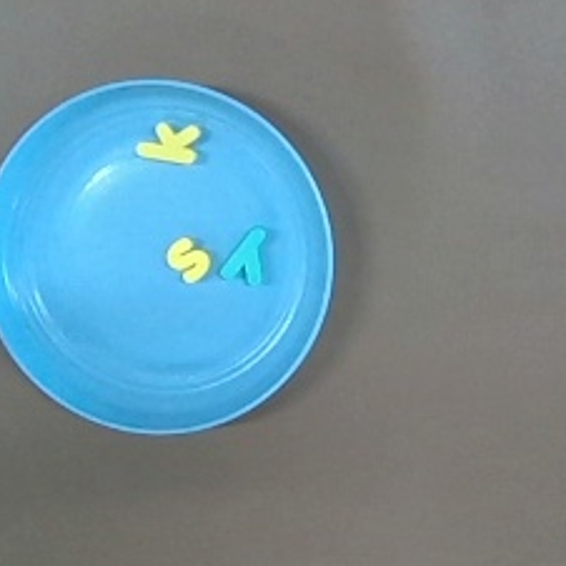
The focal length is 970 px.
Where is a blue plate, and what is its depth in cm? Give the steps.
Position in the image: (146, 351)
Edges: (156, 81), (156, 432)
Size in the image = 432 - 81 = 351 px
Actual size ~ 19.8 cm
Depth = focal length * actual size / size in the image = 970 * 19.8 / 351 = 54.7 cm
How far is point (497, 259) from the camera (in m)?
0.56
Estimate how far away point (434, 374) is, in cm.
56.4
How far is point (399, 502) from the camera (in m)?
0.57
